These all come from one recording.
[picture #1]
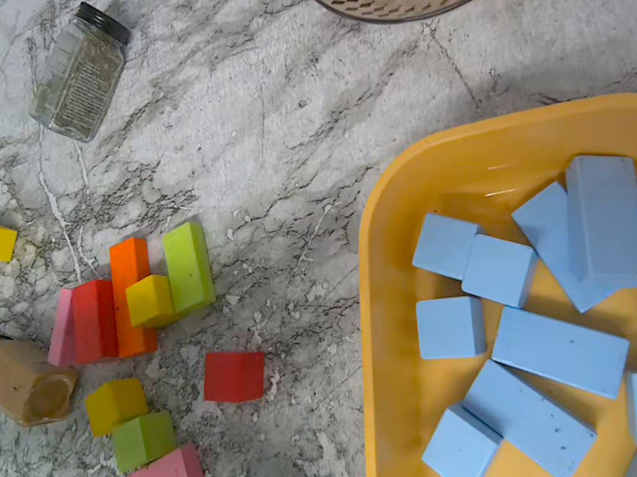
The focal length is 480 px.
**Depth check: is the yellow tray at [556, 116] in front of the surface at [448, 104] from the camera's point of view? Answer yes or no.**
Yes

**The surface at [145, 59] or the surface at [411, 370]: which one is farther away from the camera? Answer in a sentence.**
As for the surface at [145, 59] and the surface at [411, 370], the farther away is the surface at [145, 59].

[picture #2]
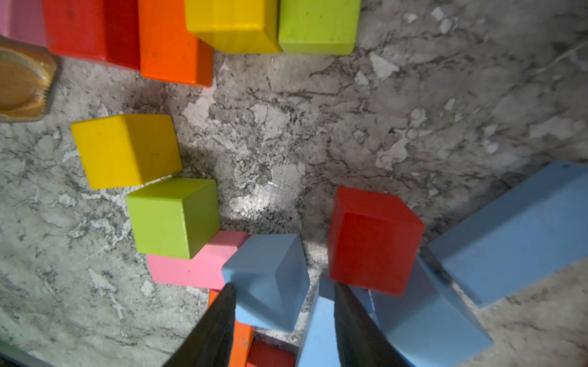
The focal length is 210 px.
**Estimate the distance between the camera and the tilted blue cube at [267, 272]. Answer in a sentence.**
The estimated depth of the tilted blue cube at [267, 272] from the camera is 86 millimetres.

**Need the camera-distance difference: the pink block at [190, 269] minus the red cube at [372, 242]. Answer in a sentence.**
Taking the red cube at [372, 242] as the reference, the pink block at [190, 269] is farther away by 38 millimetres.

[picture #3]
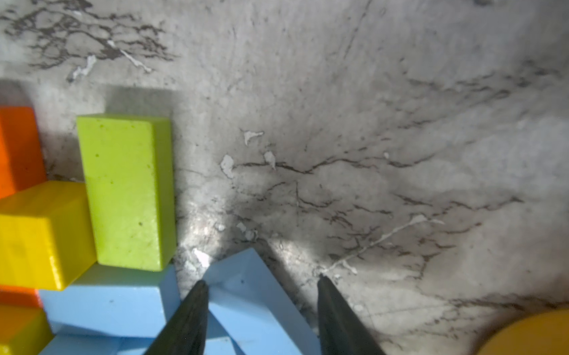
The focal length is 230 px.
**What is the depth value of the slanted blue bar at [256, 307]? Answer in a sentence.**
The slanted blue bar at [256, 307] lies at roughly 93 millimetres from the camera.

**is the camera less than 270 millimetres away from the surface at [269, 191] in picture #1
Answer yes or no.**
No

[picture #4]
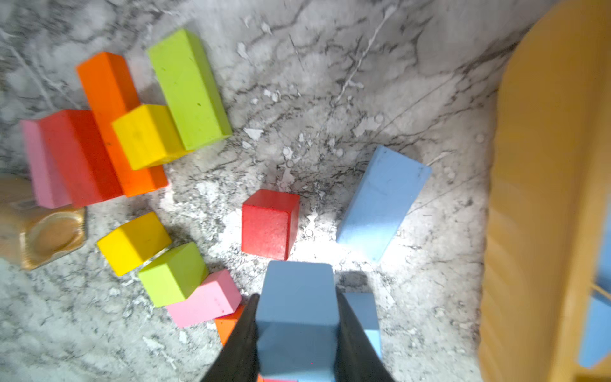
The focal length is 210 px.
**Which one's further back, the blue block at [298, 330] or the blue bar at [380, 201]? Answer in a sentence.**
Of the blue block at [298, 330] and the blue bar at [380, 201], the camera is farther from the blue bar.

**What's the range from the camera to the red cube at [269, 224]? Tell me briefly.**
The depth of the red cube at [269, 224] is 124 millimetres.

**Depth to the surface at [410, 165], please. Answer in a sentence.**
The surface at [410, 165] has a depth from the camera of 114 millimetres.

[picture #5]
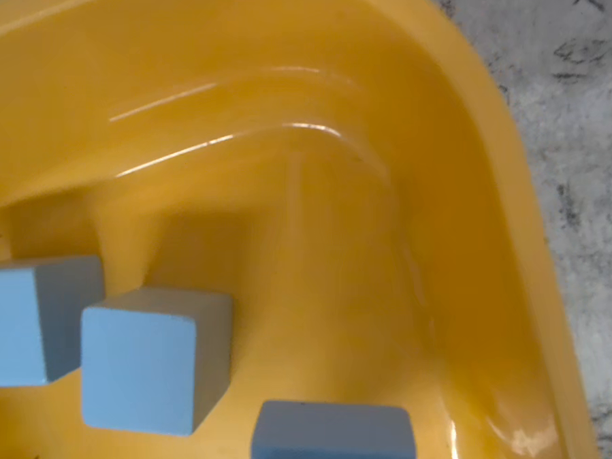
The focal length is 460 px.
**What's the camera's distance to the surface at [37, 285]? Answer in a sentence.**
In camera coordinates, the surface at [37, 285] has a depth of 119 millimetres.

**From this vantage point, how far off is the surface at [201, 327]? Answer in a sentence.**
Measured from the camera, the surface at [201, 327] is 117 millimetres away.

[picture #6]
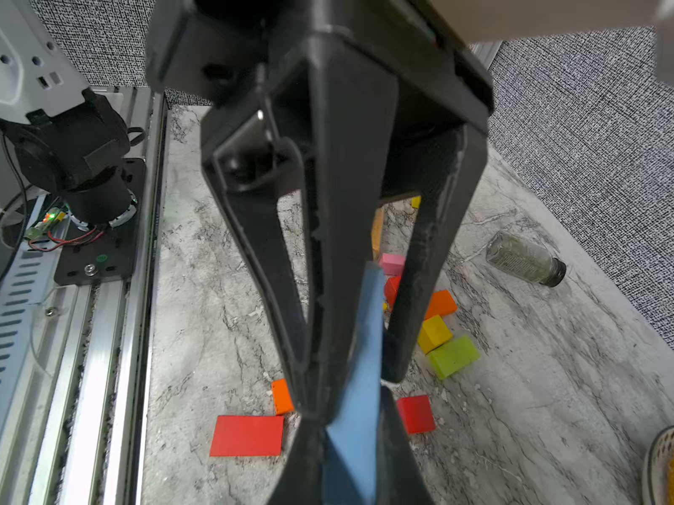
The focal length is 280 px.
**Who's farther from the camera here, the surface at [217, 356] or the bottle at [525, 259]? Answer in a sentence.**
Looking at the surface at [217, 356] and the bottle at [525, 259], the one further back is the bottle at [525, 259].

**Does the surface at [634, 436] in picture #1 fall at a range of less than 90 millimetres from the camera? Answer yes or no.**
No

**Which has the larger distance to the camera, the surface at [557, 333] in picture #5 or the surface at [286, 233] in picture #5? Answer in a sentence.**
Of the two, the surface at [557, 333] in picture #5 and the surface at [286, 233] in picture #5, the farther is the surface at [286, 233] in picture #5.

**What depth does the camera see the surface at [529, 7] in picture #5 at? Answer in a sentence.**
From where the picture was taken, the surface at [529, 7] in picture #5 is about 133 millimetres away.

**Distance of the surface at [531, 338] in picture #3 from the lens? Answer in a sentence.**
The camera is separated from the surface at [531, 338] in picture #3 by 107 millimetres.

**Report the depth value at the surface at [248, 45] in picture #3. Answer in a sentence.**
From the look of it, the surface at [248, 45] in picture #3 is 81 millimetres from the camera.

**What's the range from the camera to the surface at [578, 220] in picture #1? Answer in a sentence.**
From the lens, the surface at [578, 220] in picture #1 is about 228 millimetres away.

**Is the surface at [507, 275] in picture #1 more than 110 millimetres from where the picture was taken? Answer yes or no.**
Yes

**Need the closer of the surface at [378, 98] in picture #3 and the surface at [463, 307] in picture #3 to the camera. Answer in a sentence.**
Between the surface at [378, 98] in picture #3 and the surface at [463, 307] in picture #3, the lens is nearest to the surface at [378, 98] in picture #3.

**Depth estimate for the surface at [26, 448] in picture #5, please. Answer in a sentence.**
The depth of the surface at [26, 448] in picture #5 is 147 millimetres.

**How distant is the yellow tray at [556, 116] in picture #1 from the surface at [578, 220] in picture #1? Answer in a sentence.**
From the surface at [578, 220] in picture #1 to the yellow tray at [556, 116] in picture #1 it is 50 millimetres.

